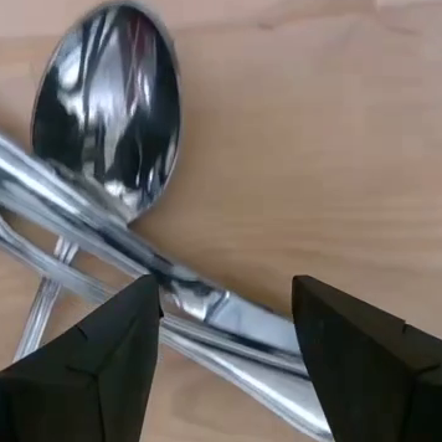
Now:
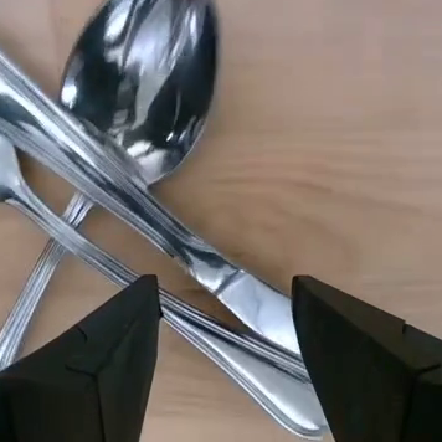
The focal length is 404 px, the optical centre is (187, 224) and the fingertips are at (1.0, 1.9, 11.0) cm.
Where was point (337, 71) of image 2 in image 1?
[318, 131]
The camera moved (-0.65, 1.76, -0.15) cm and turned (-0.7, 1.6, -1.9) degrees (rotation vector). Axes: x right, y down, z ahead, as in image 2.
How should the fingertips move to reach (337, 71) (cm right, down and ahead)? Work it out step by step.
Match in image 1: (318, 131)
Lens distortion: small
With the camera's turn undone = (318, 131) rotated by (0.7, -1.6, 1.9) degrees = (309, 131)
Parallax in y = 131 - 71 = 60 px
Pixels from centre = 131 - 224 = -93 px
Depth = (focal length * move down - pixels from centre * move ahead) / parallax = (404 * 1.76 - (-93) * (-0.15)) / 60 = (711.04 - 13.95) / 60 = 697.09 / 60 = 11.6 cm
Right of the camera = (x - centre x) * depth / focal length = (337 - 187) * 11.6 / 404 = 4.3 cm
Down from the camera = (y - centre y) * depth / focal length = (71 - 224) * 11.6 / 404 = -4.4 cm
Offset = (right, down, depth) - fingertips = (4.3, -4.4, 11.6) - (1.0, 1.9, 11.0) = (3.3, -6.3, 0.6) cm
Between the fingers? no
